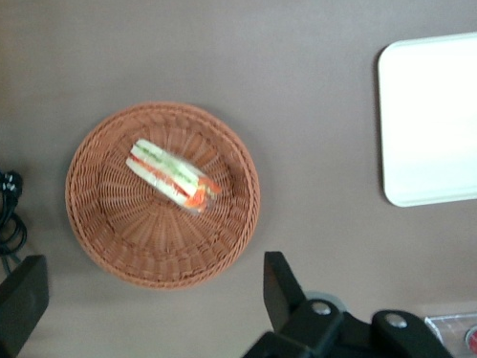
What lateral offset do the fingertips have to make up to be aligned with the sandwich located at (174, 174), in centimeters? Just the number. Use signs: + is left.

2.7

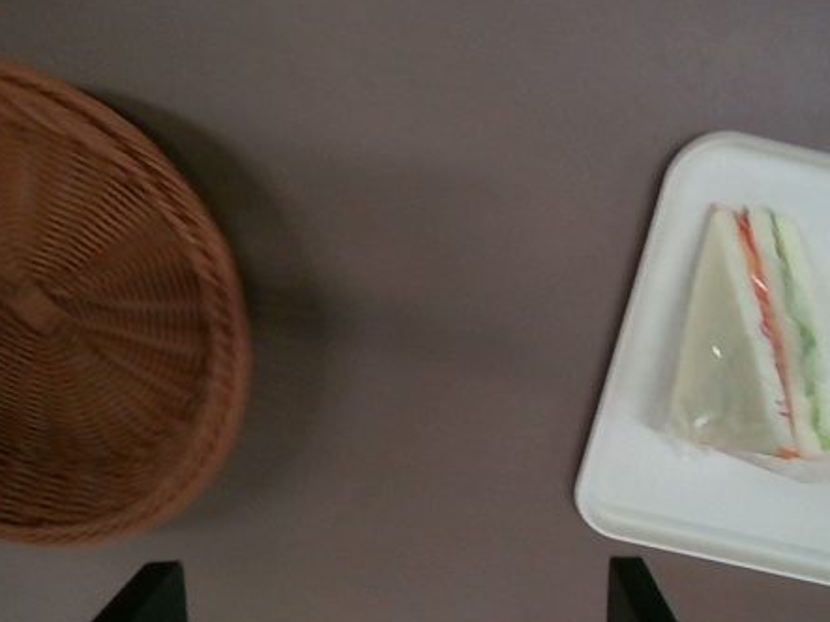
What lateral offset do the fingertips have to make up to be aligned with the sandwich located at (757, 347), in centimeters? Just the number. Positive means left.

-16.9

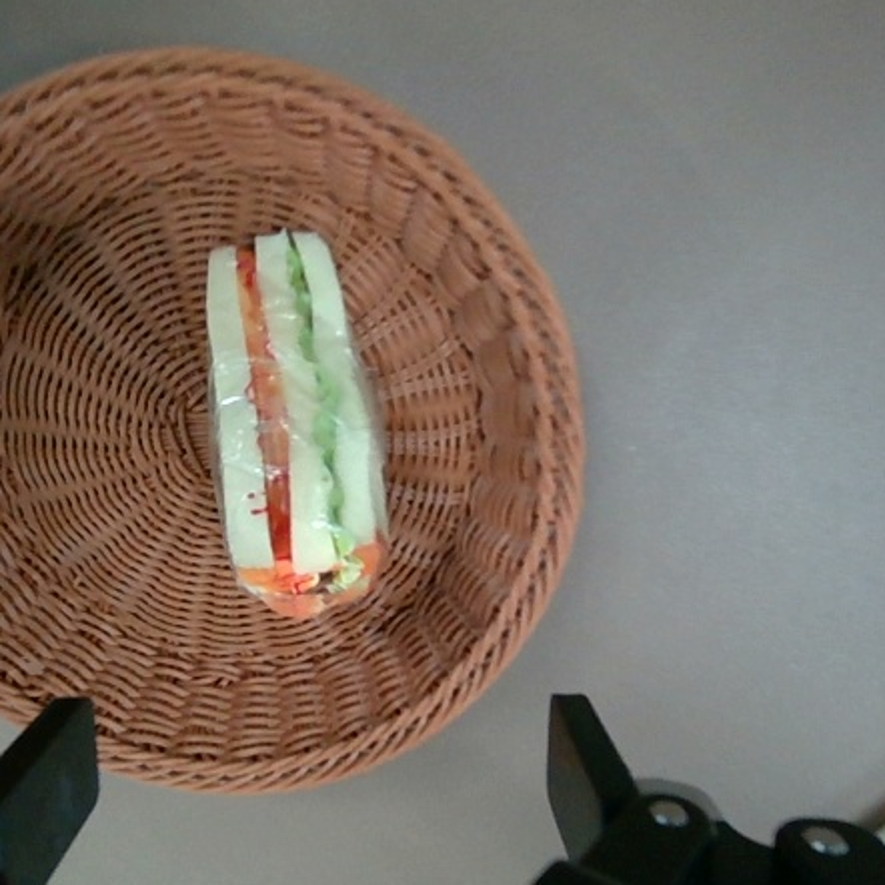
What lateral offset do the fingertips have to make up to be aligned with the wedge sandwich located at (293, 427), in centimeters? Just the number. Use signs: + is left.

2.8

